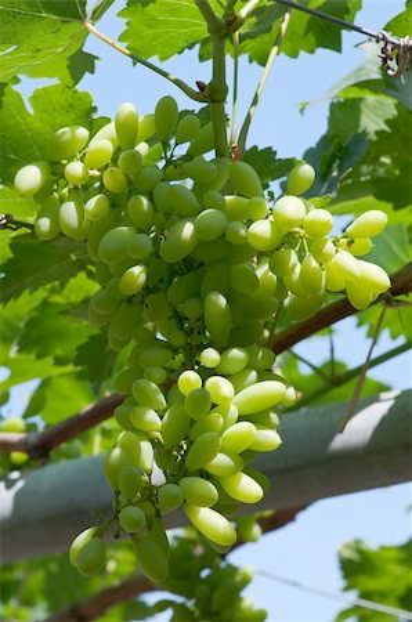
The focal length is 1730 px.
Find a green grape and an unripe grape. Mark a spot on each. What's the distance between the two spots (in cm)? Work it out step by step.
Green grape: pixel (217, 317), depth ≈ 81.0 cm
Unripe grape: pixel (212, 524), depth ≈ 76.5 cm
Gap across the image ≈ 9.1 cm
Depth gap = 81.0 - 76.5 = 4.5 cm
Straight-line distance = sqrt(gap across the image^2 + depth gap^2) = sqrt(9.1^2 + 4.5^2) = 10.2 cm
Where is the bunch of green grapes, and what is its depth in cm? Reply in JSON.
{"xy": [190, 308], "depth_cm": 82.3}
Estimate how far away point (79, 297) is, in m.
1.218
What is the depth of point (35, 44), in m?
1.009
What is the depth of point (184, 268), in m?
0.846
